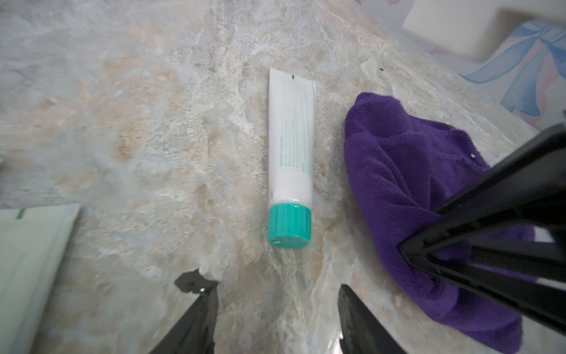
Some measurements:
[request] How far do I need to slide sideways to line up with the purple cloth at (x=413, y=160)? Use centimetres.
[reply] 9.7cm right
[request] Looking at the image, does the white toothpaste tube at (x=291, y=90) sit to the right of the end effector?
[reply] Yes
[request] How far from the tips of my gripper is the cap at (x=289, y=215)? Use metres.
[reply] 0.036m
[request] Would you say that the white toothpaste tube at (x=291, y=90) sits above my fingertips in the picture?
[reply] Yes
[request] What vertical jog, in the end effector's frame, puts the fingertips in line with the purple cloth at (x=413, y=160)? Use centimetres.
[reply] 3.3cm up
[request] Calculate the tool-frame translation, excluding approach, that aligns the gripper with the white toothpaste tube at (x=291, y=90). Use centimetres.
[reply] 1.0cm right and 7.3cm up
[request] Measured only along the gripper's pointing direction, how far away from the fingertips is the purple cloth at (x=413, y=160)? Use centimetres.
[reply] 7.2cm
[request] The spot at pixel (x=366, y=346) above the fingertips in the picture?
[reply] No
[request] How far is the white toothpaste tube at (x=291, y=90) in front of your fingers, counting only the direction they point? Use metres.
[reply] 0.127m
